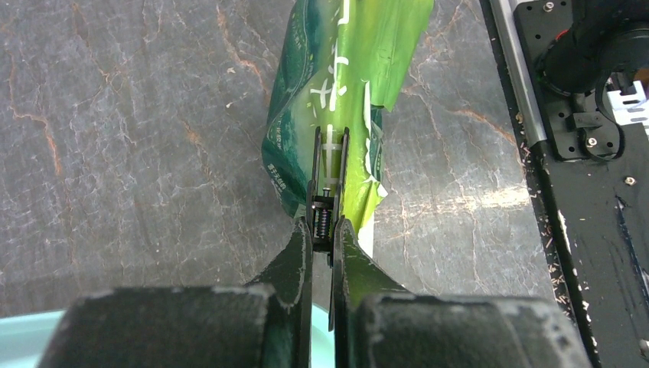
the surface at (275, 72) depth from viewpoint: 40.5 centimeters
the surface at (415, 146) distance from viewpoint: 37.3 centimeters
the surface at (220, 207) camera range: 37.1 centimeters
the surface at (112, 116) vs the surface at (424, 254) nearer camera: the surface at (424, 254)
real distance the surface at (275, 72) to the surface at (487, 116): 25.6 centimeters
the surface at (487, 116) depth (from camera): 37.6 centimeters
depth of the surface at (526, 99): 37.6 centimeters
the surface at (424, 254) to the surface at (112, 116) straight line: 40.6 centimeters
